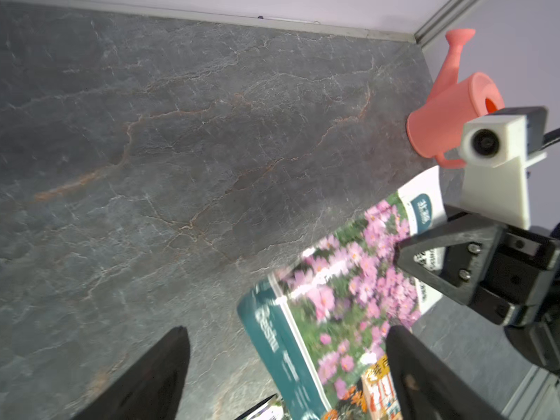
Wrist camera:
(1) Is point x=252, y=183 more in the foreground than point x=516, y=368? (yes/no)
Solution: Yes
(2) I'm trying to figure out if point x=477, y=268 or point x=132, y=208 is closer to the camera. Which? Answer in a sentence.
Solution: Point x=477, y=268 is the nearer one.
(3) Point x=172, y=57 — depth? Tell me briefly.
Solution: About 0.295 m.
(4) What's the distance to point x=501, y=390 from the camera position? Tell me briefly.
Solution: 0.436 m from the camera.
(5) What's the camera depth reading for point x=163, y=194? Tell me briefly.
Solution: About 0.263 m.
